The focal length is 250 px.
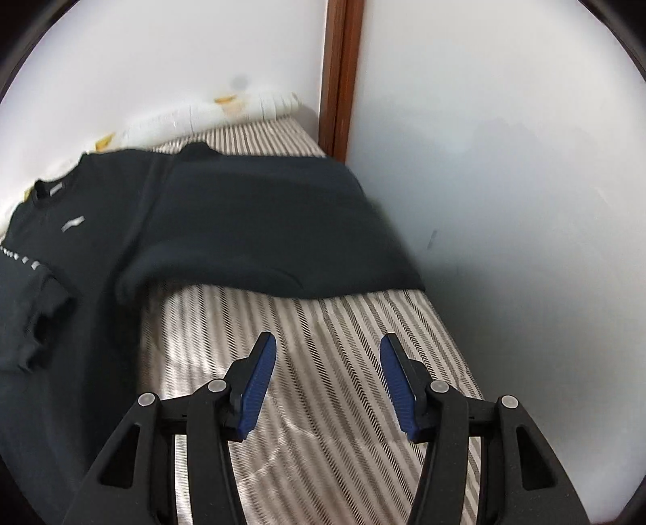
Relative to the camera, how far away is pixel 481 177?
0.20 metres

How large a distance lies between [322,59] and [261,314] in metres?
0.47

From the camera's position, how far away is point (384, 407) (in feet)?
0.39

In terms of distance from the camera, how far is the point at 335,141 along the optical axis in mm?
445

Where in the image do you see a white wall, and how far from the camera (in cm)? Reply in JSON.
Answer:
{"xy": [505, 202], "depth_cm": 18.4}

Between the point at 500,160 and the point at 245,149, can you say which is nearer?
the point at 500,160

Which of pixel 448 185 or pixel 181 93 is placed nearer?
pixel 448 185

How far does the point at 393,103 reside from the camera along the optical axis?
0.29 m

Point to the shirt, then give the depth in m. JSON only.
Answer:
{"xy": [226, 218], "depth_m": 0.181}

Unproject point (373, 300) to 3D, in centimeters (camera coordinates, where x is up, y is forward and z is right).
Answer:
(-1.9, 16.3, 3.1)

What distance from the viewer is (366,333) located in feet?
0.48

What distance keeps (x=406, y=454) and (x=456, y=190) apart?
252mm

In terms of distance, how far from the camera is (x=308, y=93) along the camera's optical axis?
1.278ft

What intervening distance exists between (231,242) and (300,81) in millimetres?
390

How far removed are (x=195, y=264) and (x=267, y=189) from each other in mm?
91

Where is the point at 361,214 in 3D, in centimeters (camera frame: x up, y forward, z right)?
(4.7, 19.9, 2.9)

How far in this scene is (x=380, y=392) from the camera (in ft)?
0.41

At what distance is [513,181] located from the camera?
6.66 inches

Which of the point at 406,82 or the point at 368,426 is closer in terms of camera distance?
the point at 368,426
